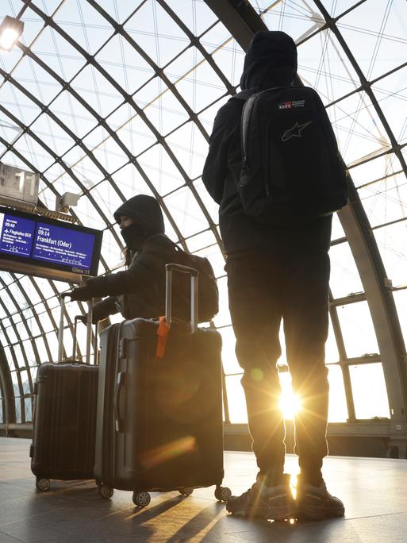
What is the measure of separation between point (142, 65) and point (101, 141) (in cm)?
433

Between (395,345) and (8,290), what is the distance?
25.3m

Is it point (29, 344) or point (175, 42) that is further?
point (29, 344)

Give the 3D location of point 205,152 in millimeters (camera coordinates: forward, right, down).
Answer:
(19922, 86, -4305)

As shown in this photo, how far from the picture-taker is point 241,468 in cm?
557

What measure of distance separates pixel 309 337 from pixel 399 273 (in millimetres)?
15133

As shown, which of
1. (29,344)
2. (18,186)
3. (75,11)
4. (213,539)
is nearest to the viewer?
(213,539)

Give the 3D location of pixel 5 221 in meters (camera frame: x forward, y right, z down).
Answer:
(11.24, -4.05, -1.03)

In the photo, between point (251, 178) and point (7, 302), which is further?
point (7, 302)

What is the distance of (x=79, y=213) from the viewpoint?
2642 centimetres

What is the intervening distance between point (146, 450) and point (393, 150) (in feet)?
47.2

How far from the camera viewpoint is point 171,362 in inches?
121

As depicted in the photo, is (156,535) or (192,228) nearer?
(156,535)

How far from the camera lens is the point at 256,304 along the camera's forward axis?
269cm

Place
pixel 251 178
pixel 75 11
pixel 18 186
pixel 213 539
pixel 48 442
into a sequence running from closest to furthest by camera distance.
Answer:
pixel 213 539, pixel 251 178, pixel 48 442, pixel 18 186, pixel 75 11

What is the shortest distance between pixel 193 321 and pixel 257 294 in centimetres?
63

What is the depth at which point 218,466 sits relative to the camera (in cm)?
320

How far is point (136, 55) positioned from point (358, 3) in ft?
25.9

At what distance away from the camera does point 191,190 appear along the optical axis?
2050cm

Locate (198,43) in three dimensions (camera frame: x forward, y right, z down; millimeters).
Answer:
(17188, -149, -7142)

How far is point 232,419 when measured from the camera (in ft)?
73.3

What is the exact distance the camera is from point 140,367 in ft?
9.71

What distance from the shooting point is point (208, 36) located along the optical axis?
1697 cm
